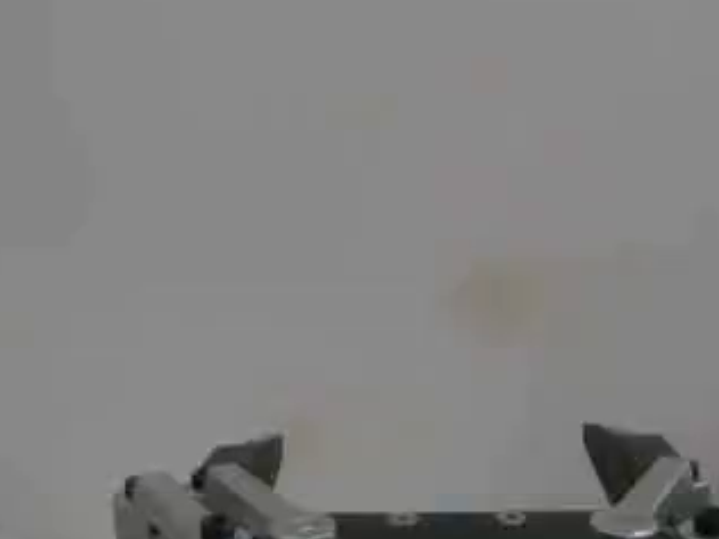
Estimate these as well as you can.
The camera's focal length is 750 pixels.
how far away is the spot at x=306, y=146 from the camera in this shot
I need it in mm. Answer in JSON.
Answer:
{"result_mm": 690}
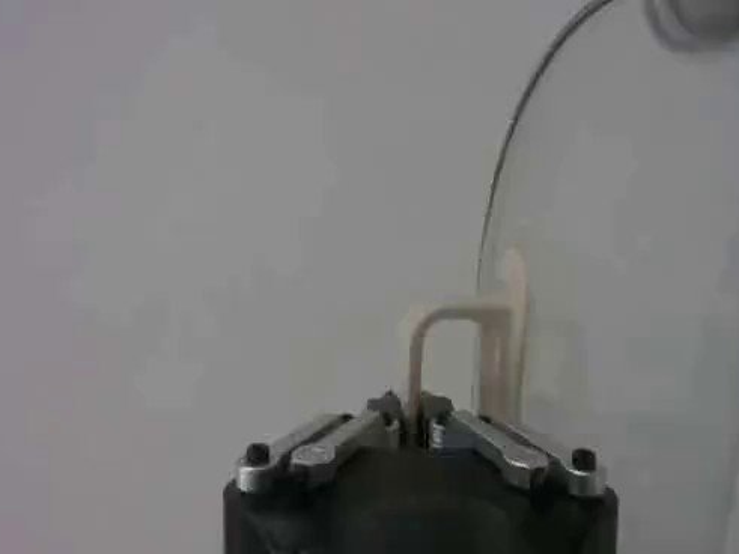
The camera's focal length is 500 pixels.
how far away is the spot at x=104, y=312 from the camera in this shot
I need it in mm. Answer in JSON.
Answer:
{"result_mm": 552}
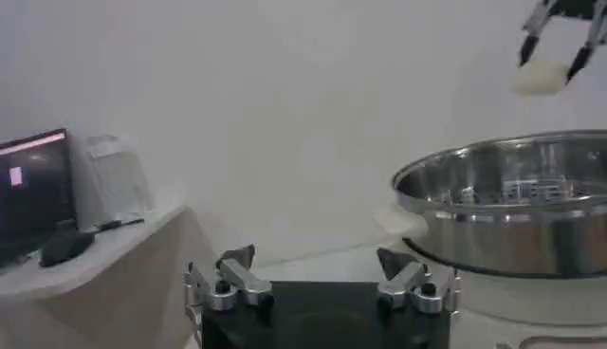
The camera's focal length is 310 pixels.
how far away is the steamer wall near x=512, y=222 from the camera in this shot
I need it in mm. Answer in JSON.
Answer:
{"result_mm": 278}
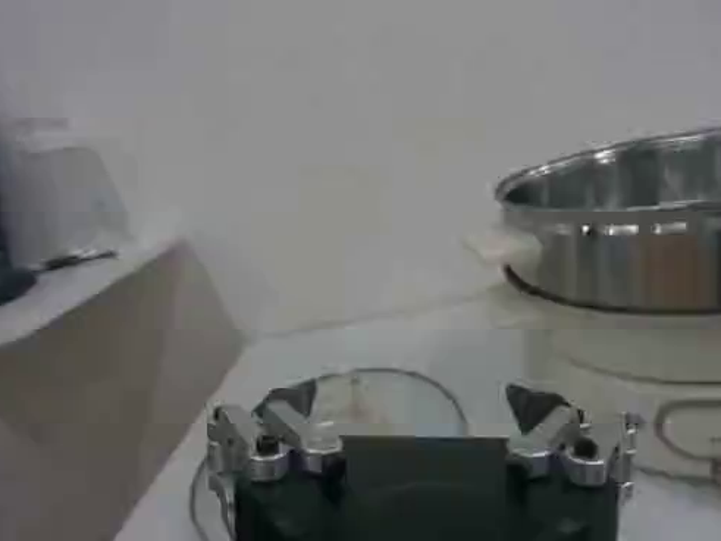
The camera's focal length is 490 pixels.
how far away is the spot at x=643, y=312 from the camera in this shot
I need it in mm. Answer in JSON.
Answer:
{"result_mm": 312}
